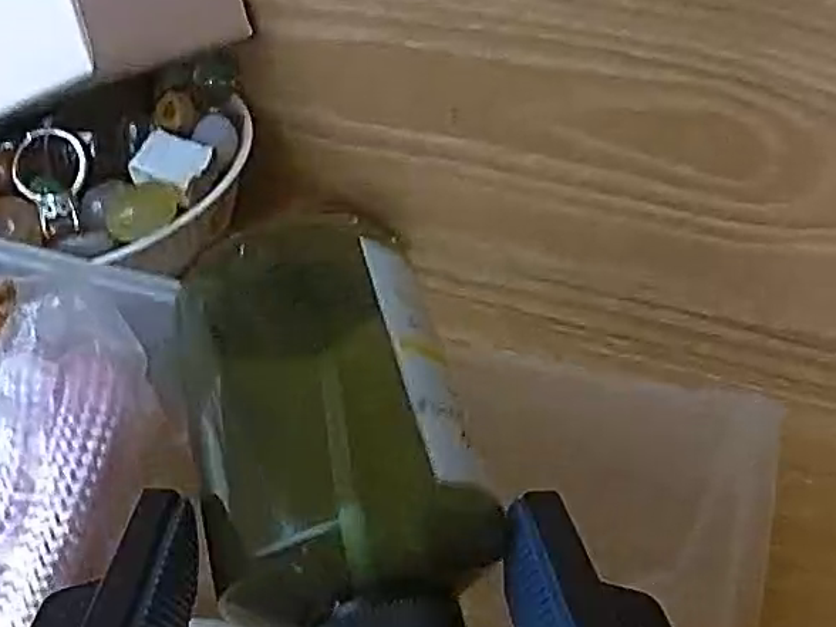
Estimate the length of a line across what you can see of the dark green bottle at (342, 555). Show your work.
True span: about 3.7 cm
Endpoints: (216, 577), (504, 527)
Span in the image = sqrt((504 - 216)^2 + (577 - 527)^2) = 292 px
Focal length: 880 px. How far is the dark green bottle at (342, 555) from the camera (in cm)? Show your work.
Depth = focal length * true span / span in the image = 880 * 3.7 / 292 = 11.2 cm
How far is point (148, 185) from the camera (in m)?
0.232
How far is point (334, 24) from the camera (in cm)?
25.4
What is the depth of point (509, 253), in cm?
28.0
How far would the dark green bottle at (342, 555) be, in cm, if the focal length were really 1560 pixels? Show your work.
Depth = focal length * true span / span in the image = 1560 * 3.7 / 292 = 19.8 cm
